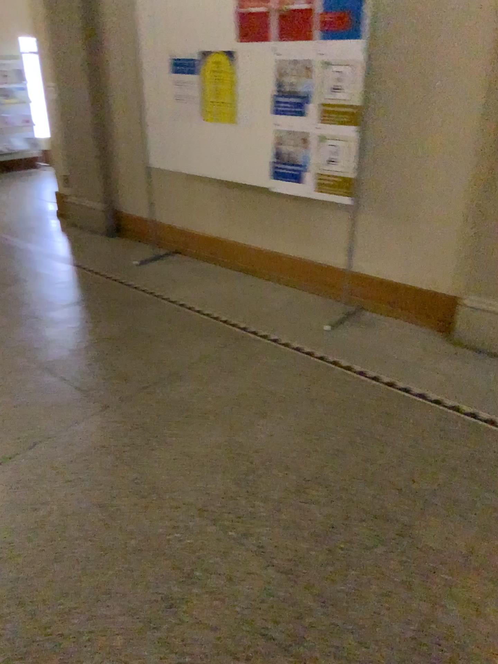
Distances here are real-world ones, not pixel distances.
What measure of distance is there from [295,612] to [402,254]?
7.59ft

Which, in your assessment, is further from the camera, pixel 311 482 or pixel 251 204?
pixel 251 204

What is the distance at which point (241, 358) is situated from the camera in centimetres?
302

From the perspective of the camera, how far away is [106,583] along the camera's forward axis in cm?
170

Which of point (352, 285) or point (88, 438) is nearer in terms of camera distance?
point (88, 438)

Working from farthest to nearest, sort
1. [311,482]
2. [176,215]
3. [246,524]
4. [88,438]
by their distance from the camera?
1. [176,215]
2. [88,438]
3. [311,482]
4. [246,524]

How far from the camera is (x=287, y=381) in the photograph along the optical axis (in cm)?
280

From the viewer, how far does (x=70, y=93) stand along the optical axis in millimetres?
4867

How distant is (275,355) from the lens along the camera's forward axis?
3.04 m

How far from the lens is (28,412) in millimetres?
2543

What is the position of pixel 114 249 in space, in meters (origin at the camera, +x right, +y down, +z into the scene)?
(-1.18, -0.67, 4.83)

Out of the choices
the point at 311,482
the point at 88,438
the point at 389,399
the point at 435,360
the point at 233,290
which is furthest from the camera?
the point at 233,290

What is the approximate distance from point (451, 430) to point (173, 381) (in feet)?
4.39

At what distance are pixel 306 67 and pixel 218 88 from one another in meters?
0.71

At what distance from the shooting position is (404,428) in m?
2.42

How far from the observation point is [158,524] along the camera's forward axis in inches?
75.7

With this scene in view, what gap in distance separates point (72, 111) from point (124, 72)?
29.9 inches

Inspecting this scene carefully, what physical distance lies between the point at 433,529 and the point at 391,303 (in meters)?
1.81

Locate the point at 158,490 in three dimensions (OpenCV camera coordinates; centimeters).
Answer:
(-34, 63, 208)

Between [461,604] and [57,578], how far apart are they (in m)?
1.24

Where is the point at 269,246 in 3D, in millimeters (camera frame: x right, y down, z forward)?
(161, -581, 4074)

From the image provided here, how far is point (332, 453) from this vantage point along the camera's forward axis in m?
2.27

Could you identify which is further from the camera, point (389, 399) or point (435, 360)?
point (435, 360)
